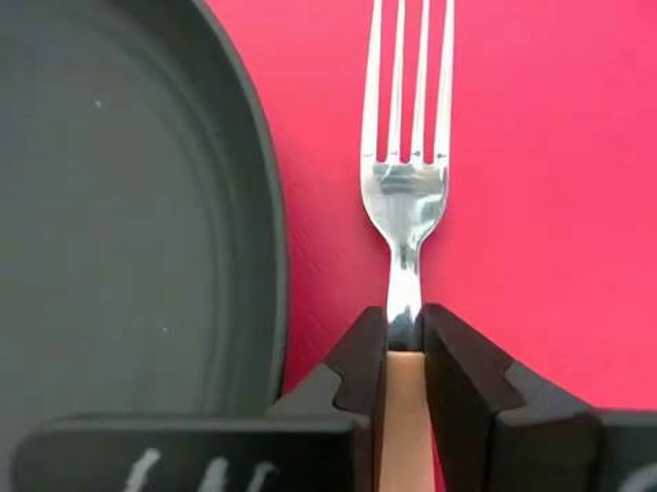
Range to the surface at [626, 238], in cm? 11.7
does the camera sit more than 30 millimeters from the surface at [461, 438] Yes.
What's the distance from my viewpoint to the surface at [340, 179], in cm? 12.9
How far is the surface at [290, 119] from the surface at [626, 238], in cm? 10.3
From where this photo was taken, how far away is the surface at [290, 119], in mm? 137
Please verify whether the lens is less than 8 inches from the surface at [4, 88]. Yes.
